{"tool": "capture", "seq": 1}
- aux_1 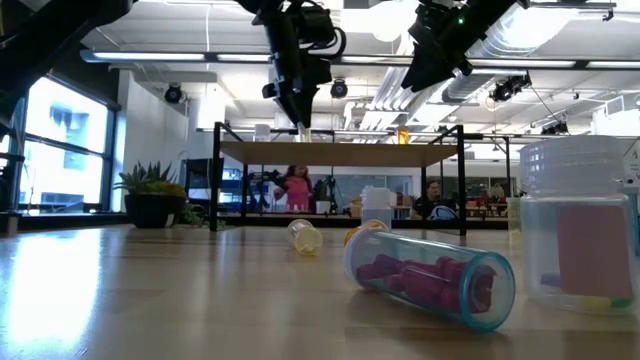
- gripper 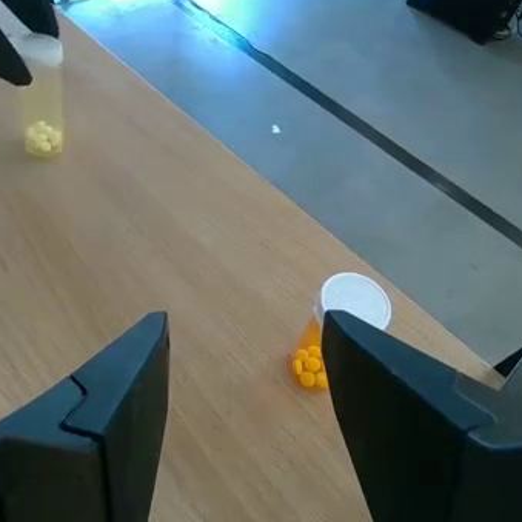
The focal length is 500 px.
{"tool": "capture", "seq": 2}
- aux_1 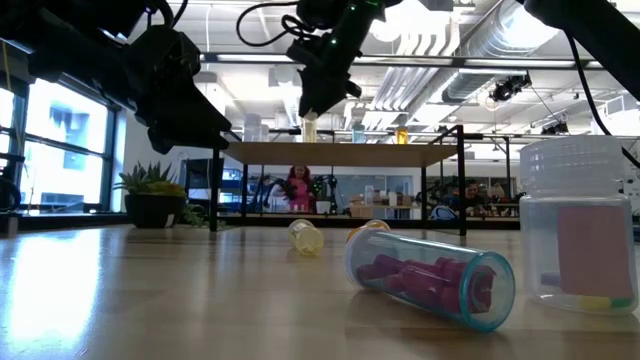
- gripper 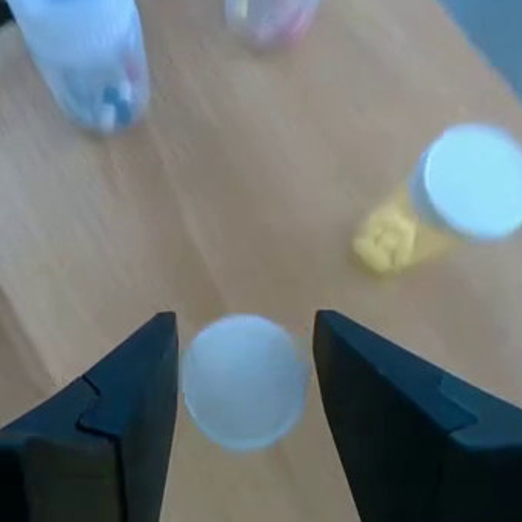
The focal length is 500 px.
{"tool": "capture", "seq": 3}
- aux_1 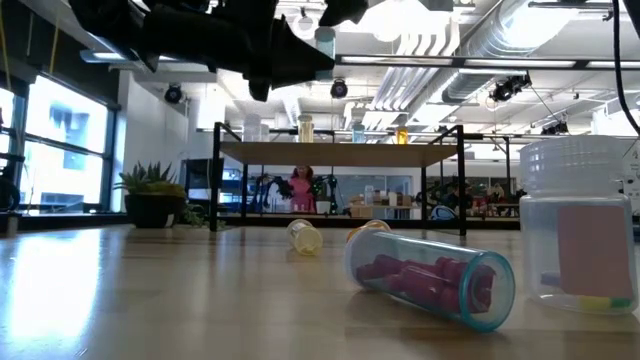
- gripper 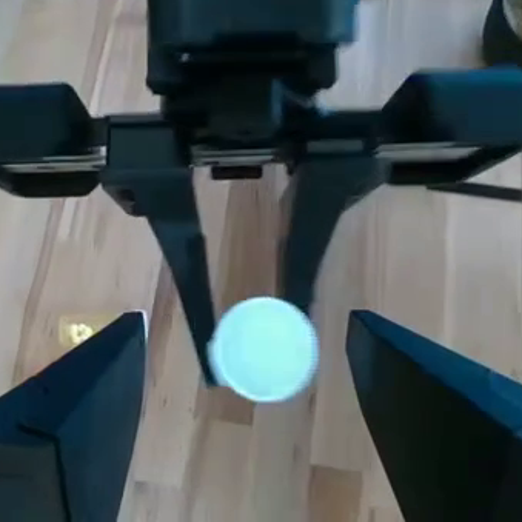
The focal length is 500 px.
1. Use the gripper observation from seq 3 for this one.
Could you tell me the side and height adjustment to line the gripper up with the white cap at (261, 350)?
right by 4 millimeters and down by 18 millimeters
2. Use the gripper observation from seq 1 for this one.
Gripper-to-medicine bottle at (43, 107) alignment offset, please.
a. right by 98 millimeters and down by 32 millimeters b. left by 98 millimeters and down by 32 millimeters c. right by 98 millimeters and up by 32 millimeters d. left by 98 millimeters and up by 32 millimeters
d
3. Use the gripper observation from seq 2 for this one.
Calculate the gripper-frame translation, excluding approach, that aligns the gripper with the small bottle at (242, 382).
left by 4 millimeters and down by 2 millimeters
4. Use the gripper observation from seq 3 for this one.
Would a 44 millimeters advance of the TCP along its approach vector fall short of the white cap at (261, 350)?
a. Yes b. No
b
